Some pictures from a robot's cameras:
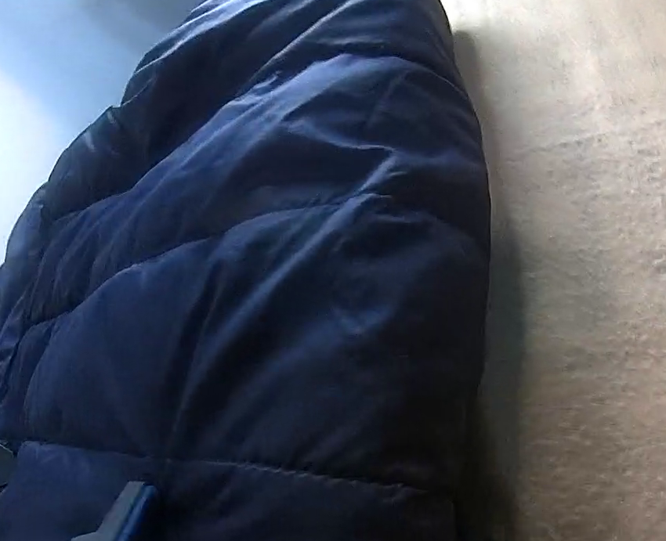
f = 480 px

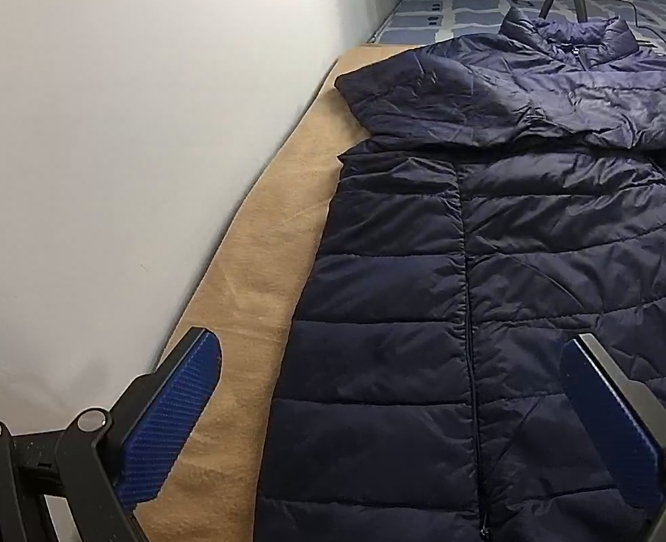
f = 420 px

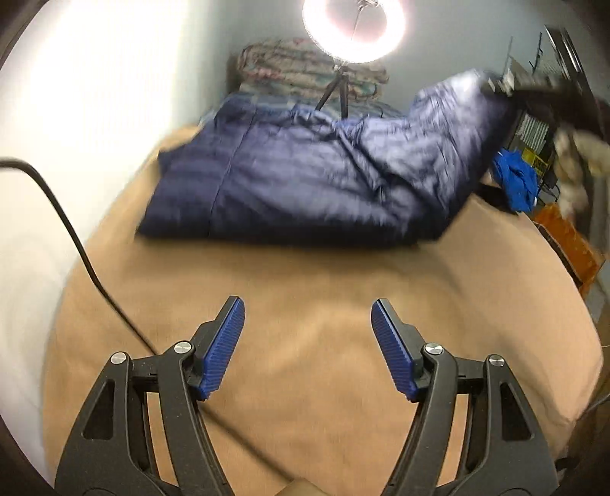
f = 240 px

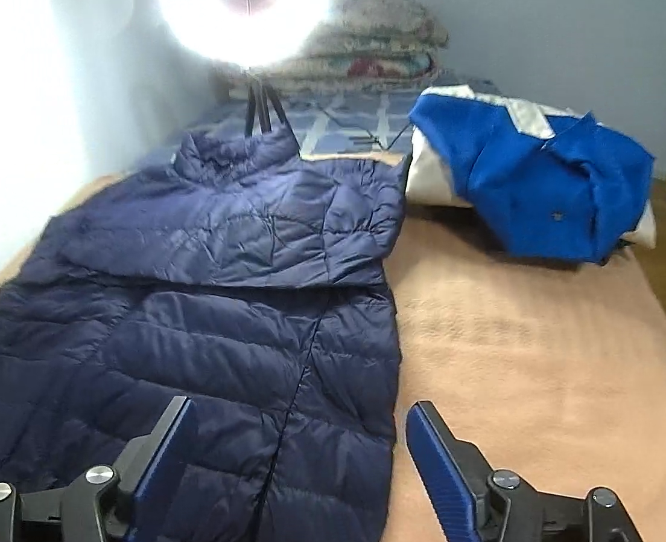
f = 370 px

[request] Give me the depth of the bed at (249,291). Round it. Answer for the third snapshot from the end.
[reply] 30 centimetres
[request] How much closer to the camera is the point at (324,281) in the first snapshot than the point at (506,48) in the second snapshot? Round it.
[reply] 38 centimetres
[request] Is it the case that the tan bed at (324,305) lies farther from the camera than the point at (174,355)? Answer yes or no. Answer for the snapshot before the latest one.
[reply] Yes
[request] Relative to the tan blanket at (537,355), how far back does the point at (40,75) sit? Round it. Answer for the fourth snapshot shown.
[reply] 21 centimetres
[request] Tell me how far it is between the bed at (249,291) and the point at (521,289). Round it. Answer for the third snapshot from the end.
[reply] 19 centimetres
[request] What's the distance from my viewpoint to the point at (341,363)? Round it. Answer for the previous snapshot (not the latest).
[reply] 14 centimetres
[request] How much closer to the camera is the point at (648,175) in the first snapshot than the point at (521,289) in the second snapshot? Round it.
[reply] 11 centimetres
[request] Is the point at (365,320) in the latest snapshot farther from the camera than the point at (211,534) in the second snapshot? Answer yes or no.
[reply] Yes
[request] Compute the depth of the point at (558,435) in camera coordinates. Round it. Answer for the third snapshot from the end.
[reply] 18 centimetres
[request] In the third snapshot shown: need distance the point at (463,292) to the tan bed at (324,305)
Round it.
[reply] 16 centimetres
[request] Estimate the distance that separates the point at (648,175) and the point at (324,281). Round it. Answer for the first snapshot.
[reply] 12 centimetres
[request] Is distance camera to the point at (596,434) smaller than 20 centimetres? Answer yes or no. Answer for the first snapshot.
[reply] Yes
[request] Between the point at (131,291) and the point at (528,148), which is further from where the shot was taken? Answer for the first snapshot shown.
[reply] The point at (528,148)
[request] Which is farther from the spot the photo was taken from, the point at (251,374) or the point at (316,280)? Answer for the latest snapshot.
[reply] The point at (316,280)
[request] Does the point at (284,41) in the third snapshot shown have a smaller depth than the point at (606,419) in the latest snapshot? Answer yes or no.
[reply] No
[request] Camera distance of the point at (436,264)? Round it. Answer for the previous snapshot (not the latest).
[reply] 23 centimetres
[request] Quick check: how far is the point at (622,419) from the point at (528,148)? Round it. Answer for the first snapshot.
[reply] 11 centimetres
